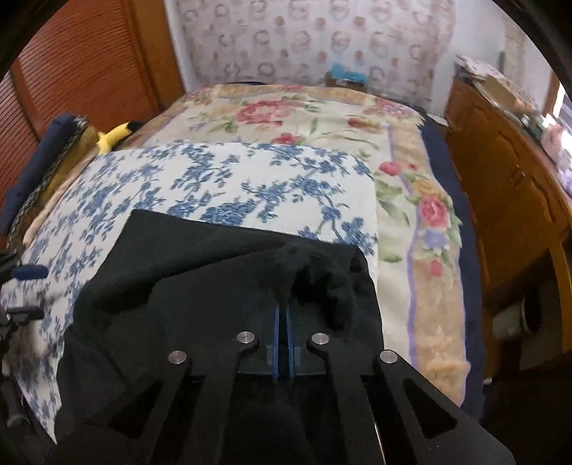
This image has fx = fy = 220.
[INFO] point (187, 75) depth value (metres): 1.6
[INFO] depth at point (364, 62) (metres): 1.2
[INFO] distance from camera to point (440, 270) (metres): 0.4
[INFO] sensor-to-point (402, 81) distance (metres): 1.2
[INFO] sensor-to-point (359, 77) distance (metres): 1.3
